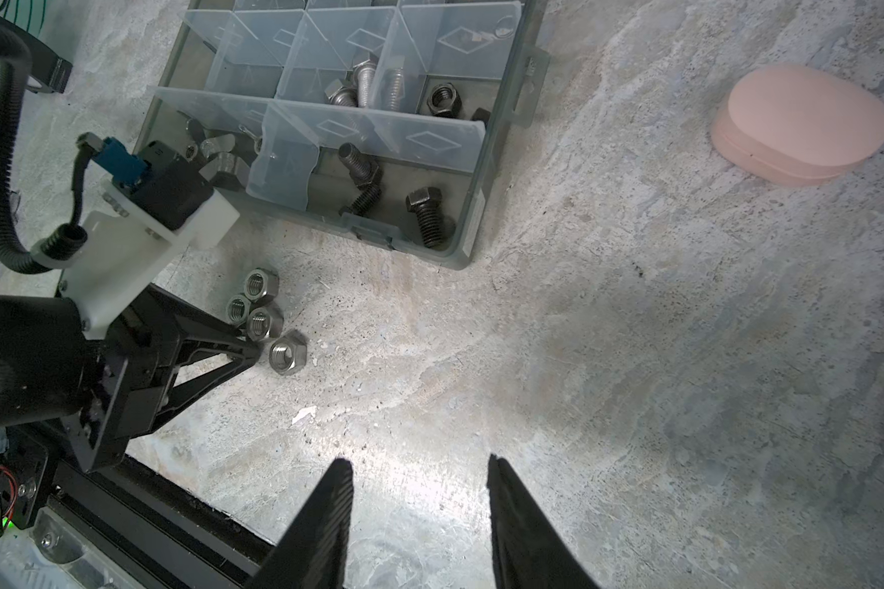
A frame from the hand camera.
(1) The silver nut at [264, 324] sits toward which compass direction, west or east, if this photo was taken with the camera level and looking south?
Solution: east
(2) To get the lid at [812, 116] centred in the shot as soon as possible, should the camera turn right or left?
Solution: right
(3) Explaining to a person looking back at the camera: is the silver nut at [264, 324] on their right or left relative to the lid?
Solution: right
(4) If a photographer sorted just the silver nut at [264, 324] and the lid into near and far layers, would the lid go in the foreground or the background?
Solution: the foreground
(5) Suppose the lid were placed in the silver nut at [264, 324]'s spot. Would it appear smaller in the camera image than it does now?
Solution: yes
